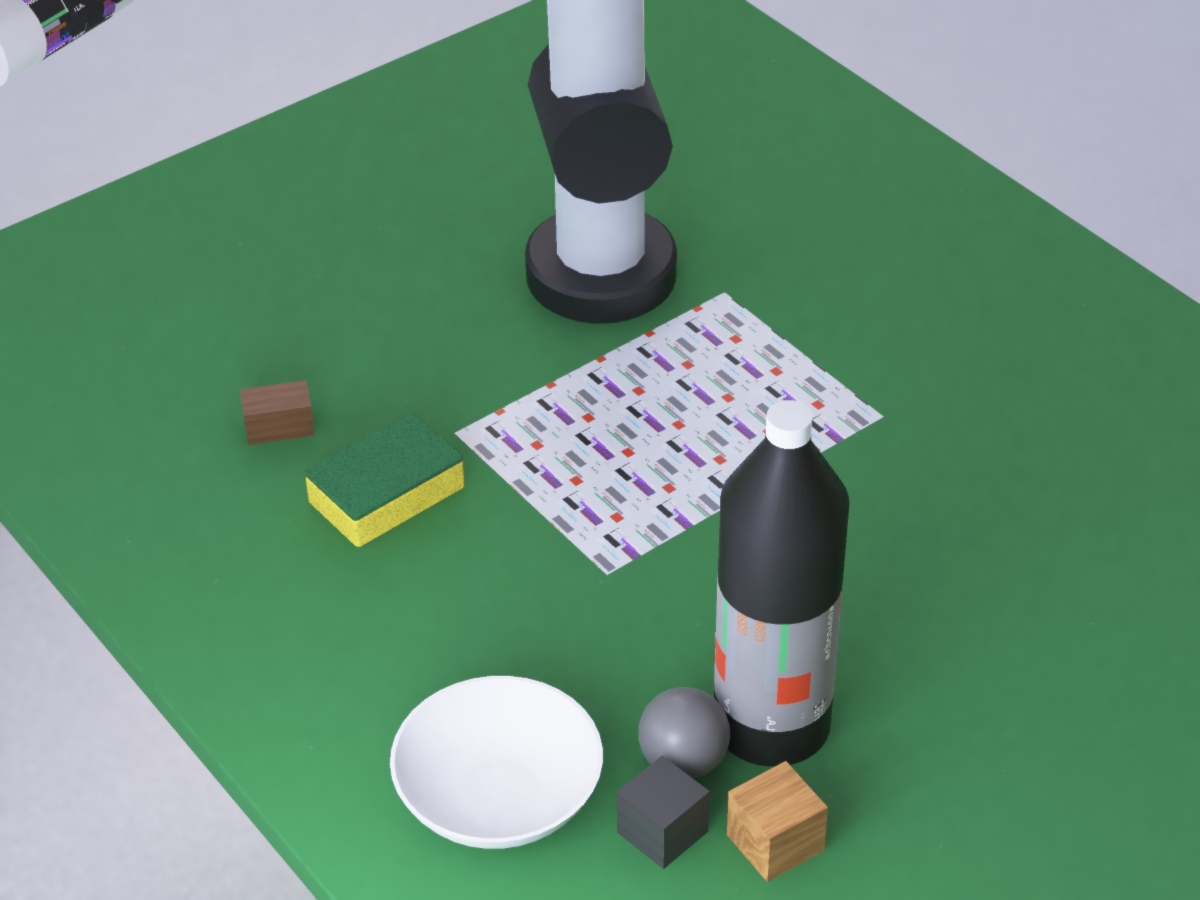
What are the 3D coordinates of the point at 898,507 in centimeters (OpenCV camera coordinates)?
(24.3, 4.7, 196.1)

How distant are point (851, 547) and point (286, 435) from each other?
1.588 ft

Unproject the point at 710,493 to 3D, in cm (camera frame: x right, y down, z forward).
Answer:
(9.1, 3.6, 197.5)

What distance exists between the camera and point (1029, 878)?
66.63 inches

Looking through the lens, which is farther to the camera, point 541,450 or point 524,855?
point 541,450

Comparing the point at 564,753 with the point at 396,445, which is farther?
the point at 396,445

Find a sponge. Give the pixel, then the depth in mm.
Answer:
(384,479), 1940 mm

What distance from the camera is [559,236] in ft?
6.979

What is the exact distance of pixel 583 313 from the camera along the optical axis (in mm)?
2121

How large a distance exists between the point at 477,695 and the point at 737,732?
7.61 inches

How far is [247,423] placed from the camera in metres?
2.007

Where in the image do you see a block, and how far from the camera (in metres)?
[277,412], 2.005 metres

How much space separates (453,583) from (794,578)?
0.371 meters

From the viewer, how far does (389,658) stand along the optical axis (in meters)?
1.849

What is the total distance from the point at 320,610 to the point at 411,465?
14.7 centimetres

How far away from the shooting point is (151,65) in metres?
3.602

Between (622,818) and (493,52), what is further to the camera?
(493,52)

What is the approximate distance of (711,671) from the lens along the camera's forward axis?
1.835 m

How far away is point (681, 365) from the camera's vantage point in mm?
2090
